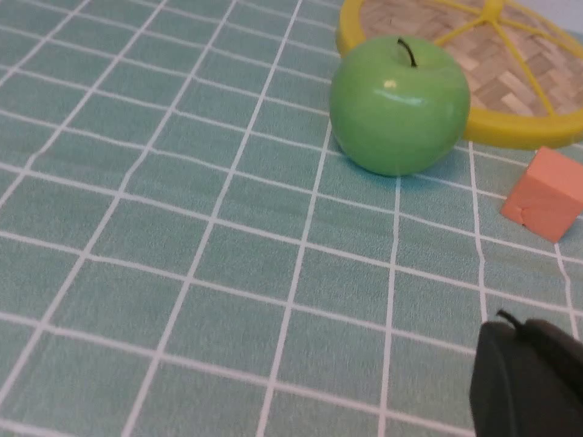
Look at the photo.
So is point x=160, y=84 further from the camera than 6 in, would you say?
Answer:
yes
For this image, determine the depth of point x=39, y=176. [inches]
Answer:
~11.1 in
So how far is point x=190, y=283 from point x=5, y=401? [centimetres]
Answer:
~8.6 cm
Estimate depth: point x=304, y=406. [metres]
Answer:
~0.223 m
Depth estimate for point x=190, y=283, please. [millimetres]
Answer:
~253 mm
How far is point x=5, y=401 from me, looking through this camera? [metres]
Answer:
~0.203 m
